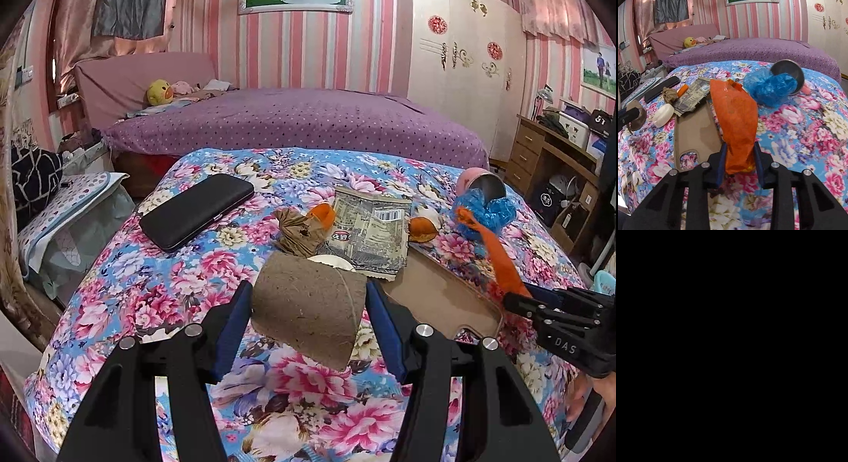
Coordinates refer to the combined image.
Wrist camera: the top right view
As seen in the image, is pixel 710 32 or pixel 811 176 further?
pixel 710 32

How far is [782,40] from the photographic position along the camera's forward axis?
4.025ft

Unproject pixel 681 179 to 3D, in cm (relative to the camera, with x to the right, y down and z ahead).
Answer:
(-3.8, 4.6, 6.2)

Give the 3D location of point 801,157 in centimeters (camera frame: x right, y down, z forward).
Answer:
(9.1, 5.7, 11.7)

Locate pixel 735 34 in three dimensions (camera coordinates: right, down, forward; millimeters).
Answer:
(18, -2144, 2318)

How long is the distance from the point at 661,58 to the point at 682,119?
5.509 ft

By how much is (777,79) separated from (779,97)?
29 millimetres

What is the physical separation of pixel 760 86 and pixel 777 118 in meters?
0.061

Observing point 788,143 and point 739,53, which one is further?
point 739,53

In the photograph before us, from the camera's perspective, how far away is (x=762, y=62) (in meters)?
0.335

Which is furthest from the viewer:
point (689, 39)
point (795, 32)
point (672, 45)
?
point (795, 32)

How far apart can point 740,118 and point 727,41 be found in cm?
196.9

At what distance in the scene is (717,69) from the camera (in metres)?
0.360

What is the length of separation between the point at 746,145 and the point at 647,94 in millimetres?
411

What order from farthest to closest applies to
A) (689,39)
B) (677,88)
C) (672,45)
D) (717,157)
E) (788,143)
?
(689,39) > (672,45) > (677,88) > (788,143) > (717,157)

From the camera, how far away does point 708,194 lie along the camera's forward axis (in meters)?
0.102

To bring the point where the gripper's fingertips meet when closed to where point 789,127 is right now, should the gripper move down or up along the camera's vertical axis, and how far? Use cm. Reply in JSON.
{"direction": "up", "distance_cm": 1.9}

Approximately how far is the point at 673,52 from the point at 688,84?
1676mm

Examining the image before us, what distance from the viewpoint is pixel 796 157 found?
0.392ft

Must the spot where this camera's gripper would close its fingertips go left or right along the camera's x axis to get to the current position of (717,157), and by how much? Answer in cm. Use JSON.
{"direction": "left", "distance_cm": 2.3}

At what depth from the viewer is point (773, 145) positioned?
0.455 ft

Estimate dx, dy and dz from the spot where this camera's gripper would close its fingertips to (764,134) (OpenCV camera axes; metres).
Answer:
(0.038, -0.010, 0.026)

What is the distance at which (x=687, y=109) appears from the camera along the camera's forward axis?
0.202 m

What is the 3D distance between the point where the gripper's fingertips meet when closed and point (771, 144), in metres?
0.045

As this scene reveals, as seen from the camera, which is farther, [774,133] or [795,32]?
[795,32]

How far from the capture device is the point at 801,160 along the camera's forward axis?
0.113 metres

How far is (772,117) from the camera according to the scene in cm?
17.5
